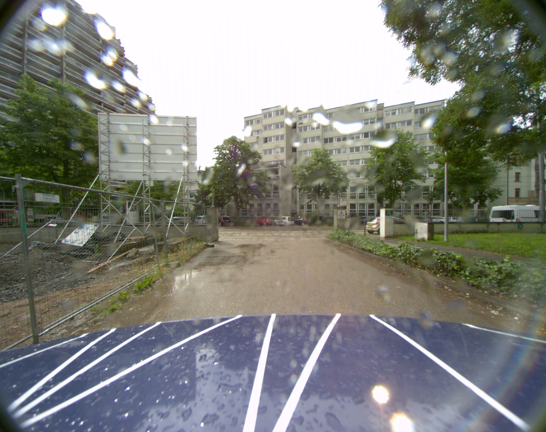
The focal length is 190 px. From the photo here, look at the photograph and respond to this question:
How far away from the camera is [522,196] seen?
1640 inches

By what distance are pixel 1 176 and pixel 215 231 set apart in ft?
120

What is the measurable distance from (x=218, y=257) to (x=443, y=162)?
8342 mm

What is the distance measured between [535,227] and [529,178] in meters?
48.8

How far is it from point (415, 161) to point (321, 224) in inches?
650

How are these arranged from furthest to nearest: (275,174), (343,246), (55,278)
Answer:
(275,174) > (343,246) > (55,278)

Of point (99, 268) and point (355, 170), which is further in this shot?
point (355, 170)

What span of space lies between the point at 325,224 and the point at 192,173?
24426 mm

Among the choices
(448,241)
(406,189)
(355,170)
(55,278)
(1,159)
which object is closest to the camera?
(55,278)

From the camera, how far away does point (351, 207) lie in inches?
1649

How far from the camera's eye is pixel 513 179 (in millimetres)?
41477

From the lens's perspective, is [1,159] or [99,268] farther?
[1,159]

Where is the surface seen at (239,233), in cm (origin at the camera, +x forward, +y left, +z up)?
(1815, 327, -147)

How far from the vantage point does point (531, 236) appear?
10645 mm

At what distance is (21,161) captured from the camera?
1217 centimetres

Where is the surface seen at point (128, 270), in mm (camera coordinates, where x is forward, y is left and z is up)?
(6367, 4837, -1718)

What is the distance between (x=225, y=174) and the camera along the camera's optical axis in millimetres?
28988

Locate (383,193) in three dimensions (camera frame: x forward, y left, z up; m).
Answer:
(34.99, -19.93, 4.42)

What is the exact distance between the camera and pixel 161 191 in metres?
29.1

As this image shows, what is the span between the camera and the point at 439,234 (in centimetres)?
1194

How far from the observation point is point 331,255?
7256mm

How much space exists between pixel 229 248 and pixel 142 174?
582 cm

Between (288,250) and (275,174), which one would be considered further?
(275,174)
